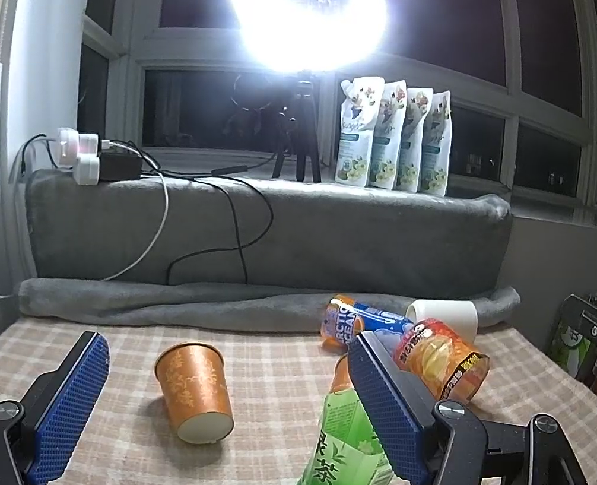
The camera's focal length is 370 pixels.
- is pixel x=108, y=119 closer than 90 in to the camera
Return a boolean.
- true
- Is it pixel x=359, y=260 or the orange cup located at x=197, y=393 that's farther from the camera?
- My answer is pixel x=359, y=260.
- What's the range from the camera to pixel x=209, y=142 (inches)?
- Looks like 49.2 in.
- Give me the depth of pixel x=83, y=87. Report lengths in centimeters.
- Estimated at 89.7 cm.
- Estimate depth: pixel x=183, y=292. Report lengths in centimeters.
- About 49.7 cm.
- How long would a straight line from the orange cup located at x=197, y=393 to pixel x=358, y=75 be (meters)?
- Somewhere around 1.230 m.
